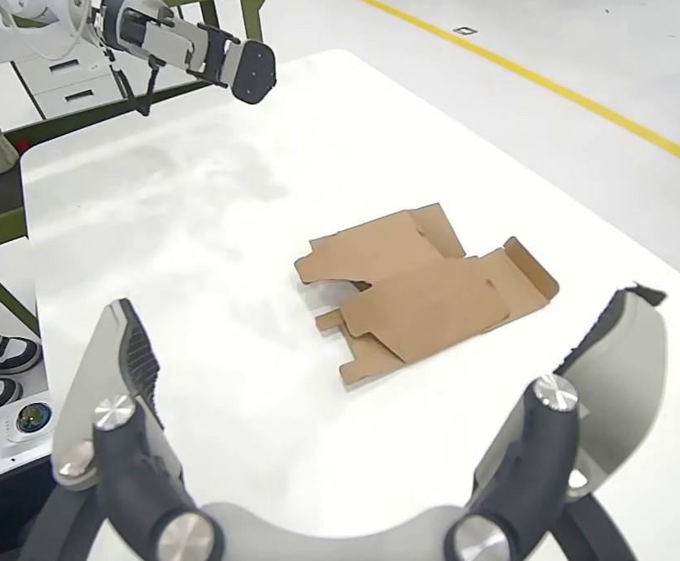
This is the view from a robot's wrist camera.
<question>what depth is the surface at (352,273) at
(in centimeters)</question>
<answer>38.7</answer>
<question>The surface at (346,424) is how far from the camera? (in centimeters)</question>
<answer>33.3</answer>
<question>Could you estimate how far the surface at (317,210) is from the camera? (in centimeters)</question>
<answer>49.8</answer>
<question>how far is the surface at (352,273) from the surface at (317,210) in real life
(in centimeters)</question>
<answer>14.3</answer>
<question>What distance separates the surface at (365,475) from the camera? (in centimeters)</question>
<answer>30.8</answer>
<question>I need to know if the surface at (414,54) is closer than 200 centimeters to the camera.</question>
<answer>No.</answer>
